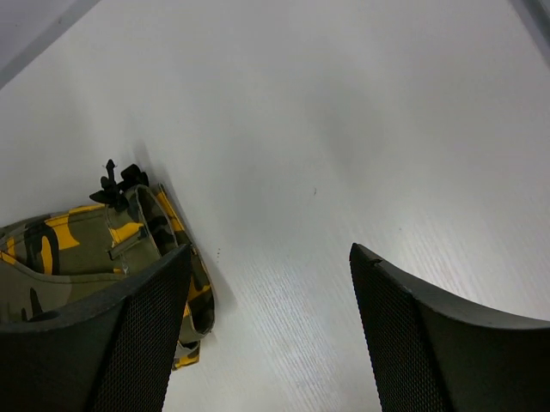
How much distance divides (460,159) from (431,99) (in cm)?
4.9

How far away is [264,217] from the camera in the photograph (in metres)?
0.29

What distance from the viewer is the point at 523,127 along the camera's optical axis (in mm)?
235

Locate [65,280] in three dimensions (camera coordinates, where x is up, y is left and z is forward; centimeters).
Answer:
(-7.0, 19.7, 31.6)

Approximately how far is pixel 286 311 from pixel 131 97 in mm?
252

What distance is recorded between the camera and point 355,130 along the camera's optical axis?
0.879 feet

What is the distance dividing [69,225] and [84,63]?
0.552 ft

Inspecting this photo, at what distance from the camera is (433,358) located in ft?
0.24

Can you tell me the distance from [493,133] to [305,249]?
16.5 cm

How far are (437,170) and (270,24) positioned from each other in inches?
7.19

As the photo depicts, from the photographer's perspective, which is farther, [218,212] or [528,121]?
[218,212]

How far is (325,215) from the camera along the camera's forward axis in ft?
0.91

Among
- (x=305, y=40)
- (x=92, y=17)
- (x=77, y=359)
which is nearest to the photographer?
(x=77, y=359)

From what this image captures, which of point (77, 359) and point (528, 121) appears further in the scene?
point (528, 121)

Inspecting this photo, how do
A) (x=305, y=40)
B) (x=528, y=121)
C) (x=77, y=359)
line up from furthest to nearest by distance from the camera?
(x=305, y=40) → (x=528, y=121) → (x=77, y=359)

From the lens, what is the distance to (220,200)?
305mm

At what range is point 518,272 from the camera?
239 millimetres

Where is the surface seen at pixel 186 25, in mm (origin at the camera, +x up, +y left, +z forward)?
(167, 81, 308)

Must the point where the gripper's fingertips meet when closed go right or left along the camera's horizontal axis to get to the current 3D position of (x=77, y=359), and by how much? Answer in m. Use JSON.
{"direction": "left", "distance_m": 0.036}

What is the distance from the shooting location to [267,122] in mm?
289

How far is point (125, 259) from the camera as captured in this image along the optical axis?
0.990ft

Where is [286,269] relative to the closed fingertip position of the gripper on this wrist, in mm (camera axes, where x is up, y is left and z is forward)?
(-33, -13, 140)

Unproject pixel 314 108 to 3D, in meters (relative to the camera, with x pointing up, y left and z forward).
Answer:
(0.081, -0.034, 0.276)

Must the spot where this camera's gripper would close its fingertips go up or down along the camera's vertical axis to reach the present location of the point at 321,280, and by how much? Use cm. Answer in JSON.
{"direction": "down", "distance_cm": 4.1}

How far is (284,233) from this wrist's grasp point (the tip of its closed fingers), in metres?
0.14

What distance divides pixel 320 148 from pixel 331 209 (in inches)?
2.00
